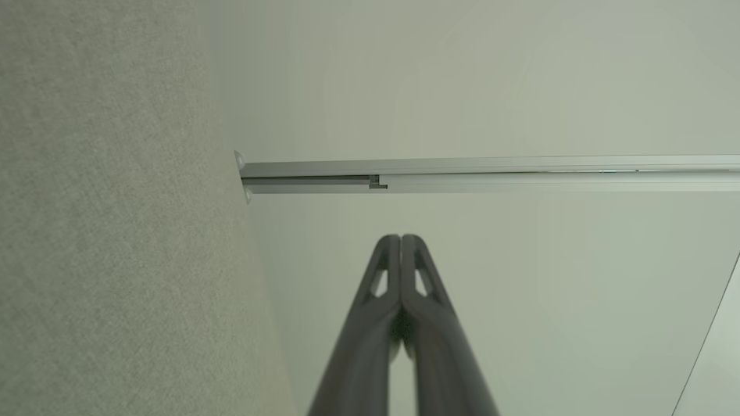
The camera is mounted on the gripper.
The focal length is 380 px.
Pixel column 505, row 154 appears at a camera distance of 69.0 centimetres.
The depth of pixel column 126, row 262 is 23.1 centimetres.
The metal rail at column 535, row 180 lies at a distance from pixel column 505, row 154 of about 8.1 centimetres.
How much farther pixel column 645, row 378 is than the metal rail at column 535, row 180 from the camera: 18.4 centimetres.
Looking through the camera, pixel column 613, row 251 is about 75.4 centimetres away.
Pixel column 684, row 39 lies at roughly 57.9 centimetres from the camera.
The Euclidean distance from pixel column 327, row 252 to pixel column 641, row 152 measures 64.7 centimetres.
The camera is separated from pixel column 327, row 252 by 81.1 centimetres.
